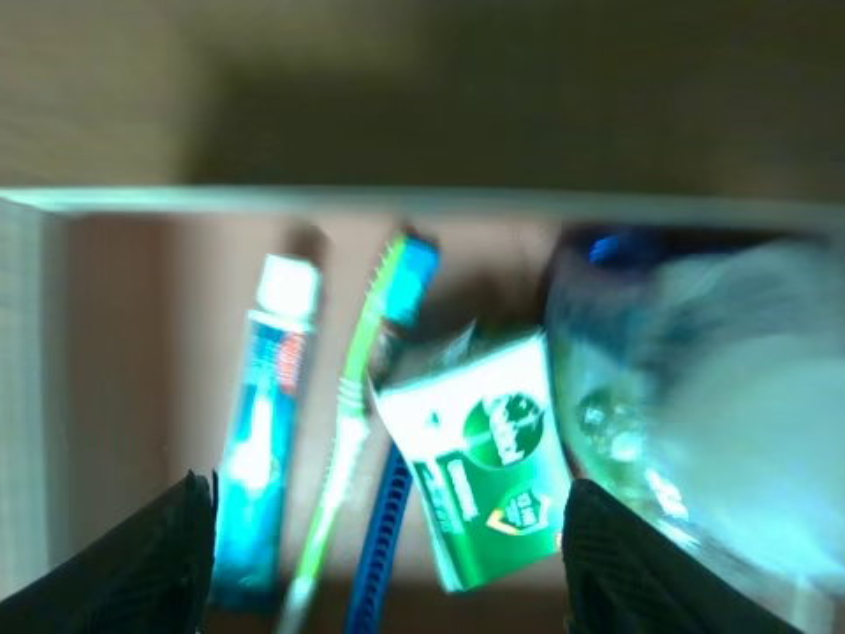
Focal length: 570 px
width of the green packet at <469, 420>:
0.052m
